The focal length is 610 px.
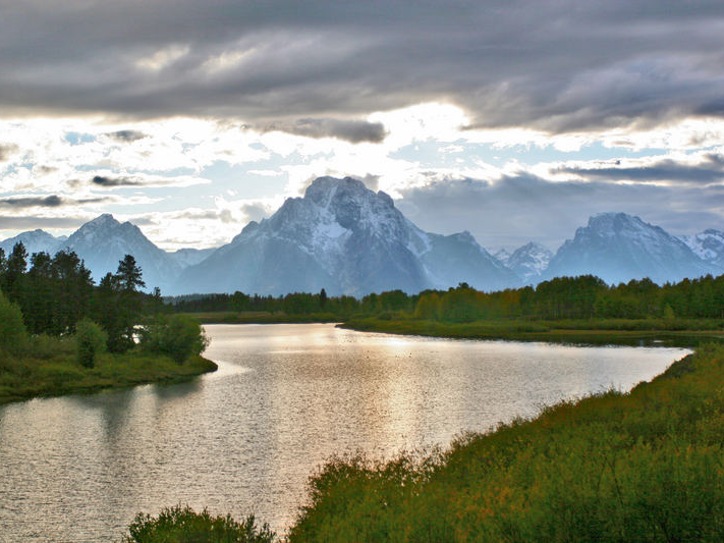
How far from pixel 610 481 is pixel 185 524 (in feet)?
46.5

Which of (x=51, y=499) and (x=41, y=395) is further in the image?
(x=41, y=395)

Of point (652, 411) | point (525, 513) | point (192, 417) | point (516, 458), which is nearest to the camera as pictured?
point (525, 513)

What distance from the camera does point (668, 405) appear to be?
32.1 m

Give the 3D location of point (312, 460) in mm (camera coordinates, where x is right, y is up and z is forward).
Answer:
(-3142, -11917, 38238)

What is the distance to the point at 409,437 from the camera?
1744 inches

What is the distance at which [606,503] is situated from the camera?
15270mm

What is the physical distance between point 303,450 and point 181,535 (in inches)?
835

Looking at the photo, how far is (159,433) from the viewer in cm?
4778

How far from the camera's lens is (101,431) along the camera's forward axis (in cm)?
4859

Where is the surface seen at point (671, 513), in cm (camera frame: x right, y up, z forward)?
(747, -586, 1492)

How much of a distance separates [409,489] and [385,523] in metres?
5.64

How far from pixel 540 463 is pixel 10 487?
28.5m

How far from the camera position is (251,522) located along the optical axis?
21.4 m

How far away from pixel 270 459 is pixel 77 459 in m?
12.8

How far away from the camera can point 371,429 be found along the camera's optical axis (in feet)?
157

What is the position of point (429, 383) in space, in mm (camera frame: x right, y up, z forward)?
(8274, -13856, 75485)

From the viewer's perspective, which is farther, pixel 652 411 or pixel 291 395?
pixel 291 395

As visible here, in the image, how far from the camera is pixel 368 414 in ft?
180

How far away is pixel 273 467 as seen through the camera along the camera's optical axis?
122 feet

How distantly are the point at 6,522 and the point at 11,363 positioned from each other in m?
55.9

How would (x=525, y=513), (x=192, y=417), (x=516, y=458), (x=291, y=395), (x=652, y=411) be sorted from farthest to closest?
(x=291, y=395) → (x=192, y=417) → (x=652, y=411) → (x=516, y=458) → (x=525, y=513)

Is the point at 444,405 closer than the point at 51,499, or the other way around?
the point at 51,499
